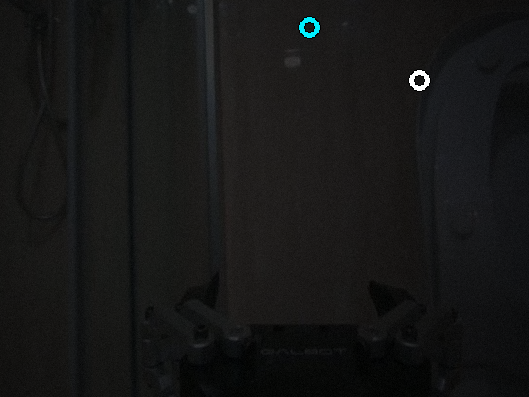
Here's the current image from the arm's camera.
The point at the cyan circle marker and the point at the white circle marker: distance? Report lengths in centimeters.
~30.3 cm
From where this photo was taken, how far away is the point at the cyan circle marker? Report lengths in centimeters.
The point at the cyan circle marker sits about 82.0 cm away.
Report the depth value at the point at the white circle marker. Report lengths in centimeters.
Roughly 77.4 cm.
